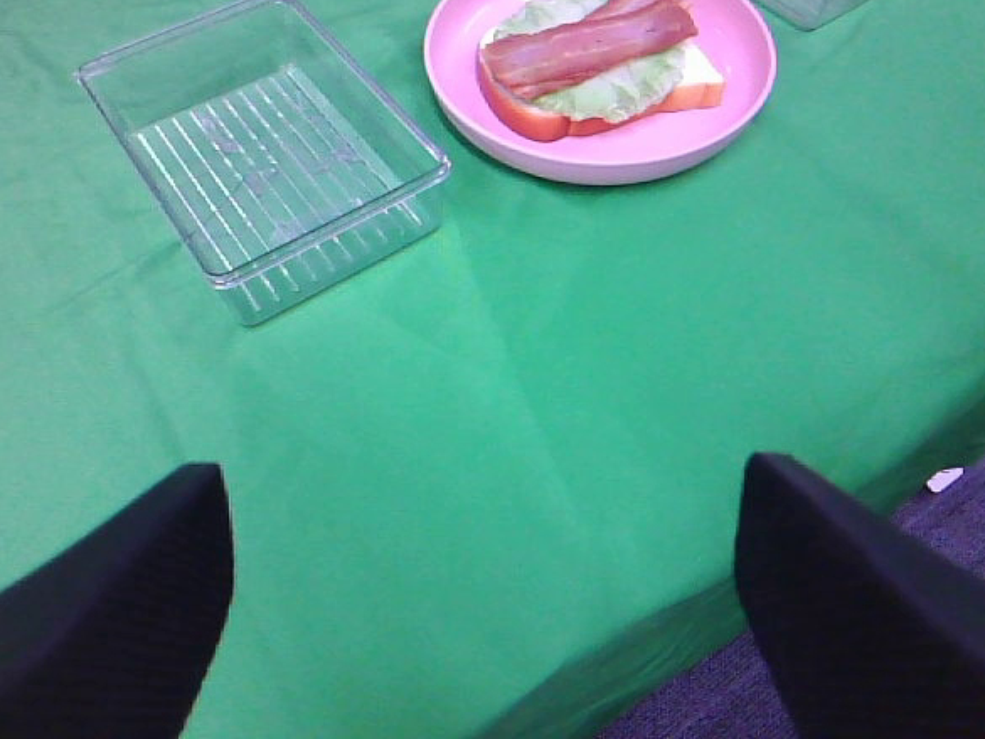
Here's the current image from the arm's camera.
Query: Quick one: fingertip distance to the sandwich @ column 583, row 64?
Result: 41.2 cm
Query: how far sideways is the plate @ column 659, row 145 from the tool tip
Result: 11.0 cm right
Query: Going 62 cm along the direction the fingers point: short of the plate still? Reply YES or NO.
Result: NO
